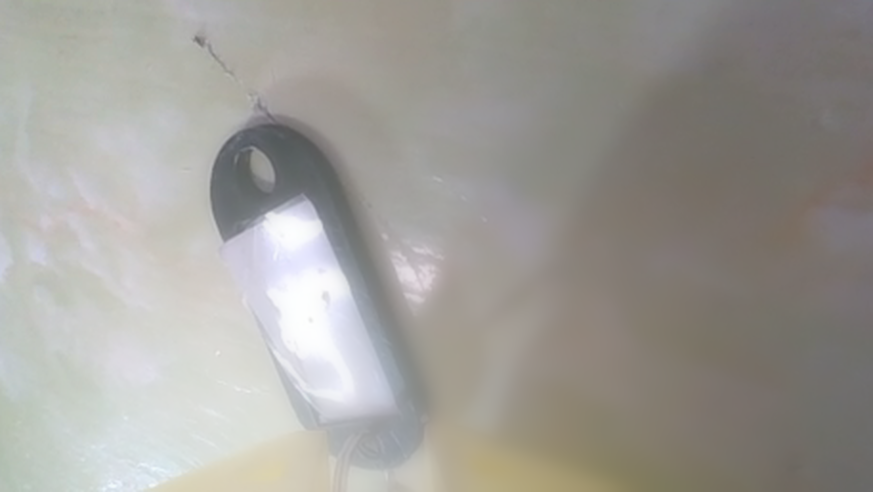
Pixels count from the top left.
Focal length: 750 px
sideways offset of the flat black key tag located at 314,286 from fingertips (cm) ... left 0.8
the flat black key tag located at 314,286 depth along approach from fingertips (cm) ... 1.3
